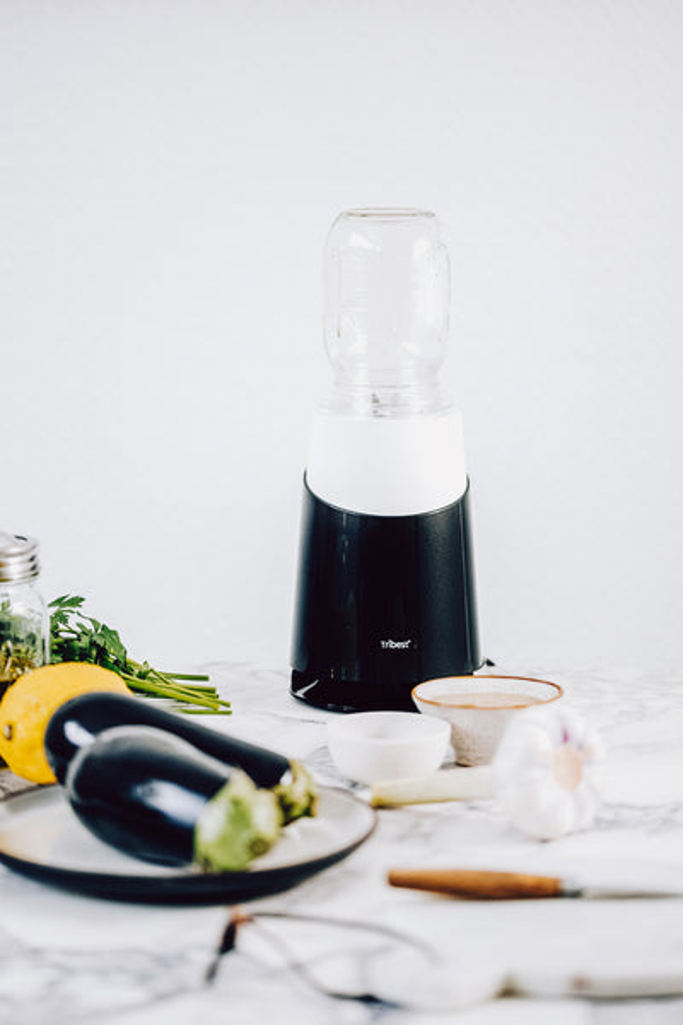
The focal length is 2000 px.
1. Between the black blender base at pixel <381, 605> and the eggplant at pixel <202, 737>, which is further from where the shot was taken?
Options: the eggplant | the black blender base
the black blender base
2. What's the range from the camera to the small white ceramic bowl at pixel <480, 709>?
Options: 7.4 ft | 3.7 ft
3.7 ft
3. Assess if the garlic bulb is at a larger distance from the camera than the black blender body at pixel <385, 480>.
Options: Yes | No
No
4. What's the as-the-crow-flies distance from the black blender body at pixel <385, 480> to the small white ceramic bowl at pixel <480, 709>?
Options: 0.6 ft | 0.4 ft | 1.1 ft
0.6 ft
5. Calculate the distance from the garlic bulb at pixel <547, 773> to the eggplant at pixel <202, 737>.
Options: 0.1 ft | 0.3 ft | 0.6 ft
0.6 ft
